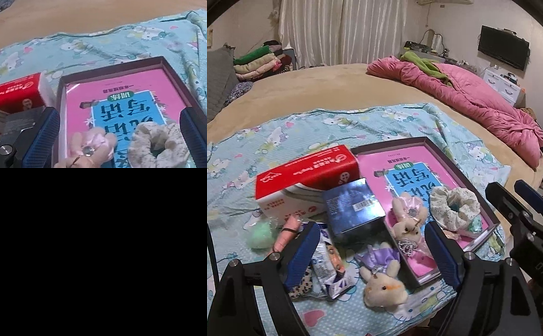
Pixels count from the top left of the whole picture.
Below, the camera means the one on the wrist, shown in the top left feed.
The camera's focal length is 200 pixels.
please estimate depth for the tray at x=125, y=68
Answer in mm. No need to be exact.
Answer:
409 millimeters.
please estimate depth for the spot at x=47, y=21
Answer in mm. No need to be exact.
Answer:
817 millimeters.
please estimate depth for the spot at x=201, y=120
Answer in mm. No need to be exact.
Answer:
93 millimeters.
please estimate depth for the spot at x=130, y=125
Answer in mm. No need to be exact.
Answer:
311 millimeters.
please estimate depth for the spot at x=16, y=64
Answer in mm. No need to be exact.
Answer:
564 millimeters.
please estimate depth for the spot at x=117, y=88
Answer in mm. No need to be exact.
Answer:
389 millimeters.
